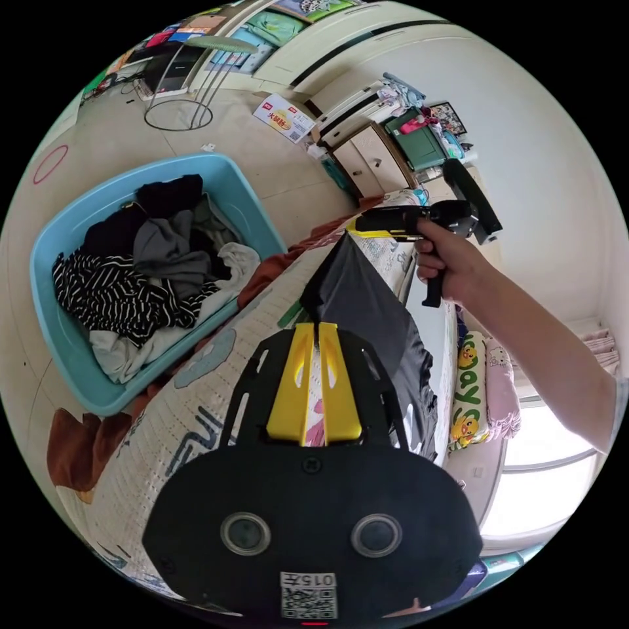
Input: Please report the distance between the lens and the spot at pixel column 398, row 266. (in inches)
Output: Its depth is about 17.7 in.
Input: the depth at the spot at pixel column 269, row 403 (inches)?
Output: I'd estimate 2.8 in.
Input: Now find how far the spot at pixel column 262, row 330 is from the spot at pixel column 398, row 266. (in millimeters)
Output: That's roughly 411 mm.
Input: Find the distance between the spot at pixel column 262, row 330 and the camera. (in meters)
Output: Estimated at 0.186 m.
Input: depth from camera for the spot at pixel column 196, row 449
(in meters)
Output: I'd say 0.106 m.
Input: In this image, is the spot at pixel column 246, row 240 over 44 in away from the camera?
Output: No
